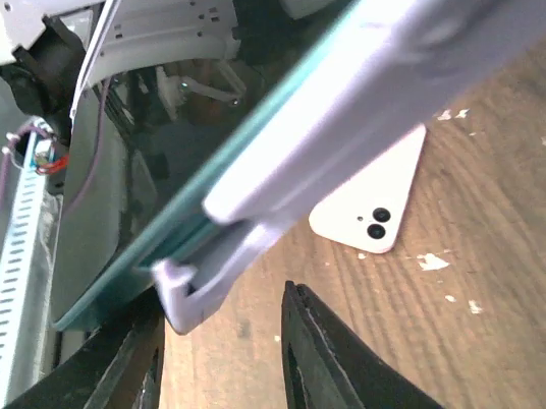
### How far does the phone located at (359, 216) sit to either side of the jaws in centimeters? Use signs: + is right.
+12.3

### gripper pushed 10 centimeters where it points... still short of the phone located at (359, 216)? Yes or no?
Yes

